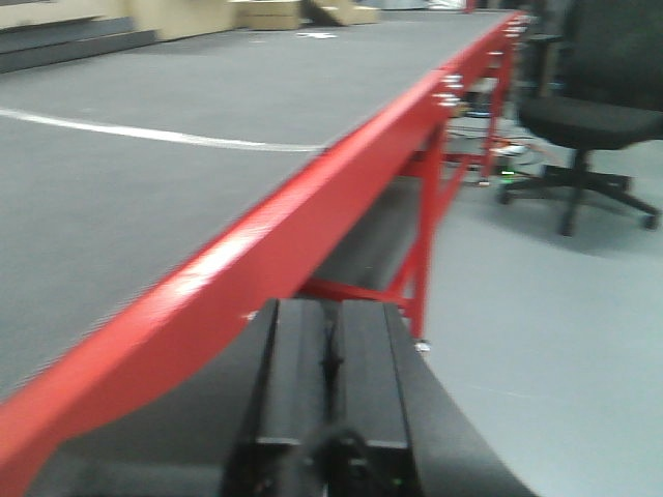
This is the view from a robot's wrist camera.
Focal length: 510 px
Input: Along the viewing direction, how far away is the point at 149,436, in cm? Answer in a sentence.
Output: In this image, the depth of the point at 149,436 is roughly 6.6 cm.
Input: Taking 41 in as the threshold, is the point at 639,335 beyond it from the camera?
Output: yes
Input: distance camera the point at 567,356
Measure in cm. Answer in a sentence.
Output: The depth of the point at 567,356 is 153.0 cm.
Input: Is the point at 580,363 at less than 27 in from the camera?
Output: no
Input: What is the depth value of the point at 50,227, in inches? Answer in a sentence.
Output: The camera sees the point at 50,227 at a depth of 17.5 in.
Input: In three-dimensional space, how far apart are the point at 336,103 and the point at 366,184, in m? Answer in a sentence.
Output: The real-world distance between the point at 336,103 and the point at 366,184 is approximately 0.203 m.
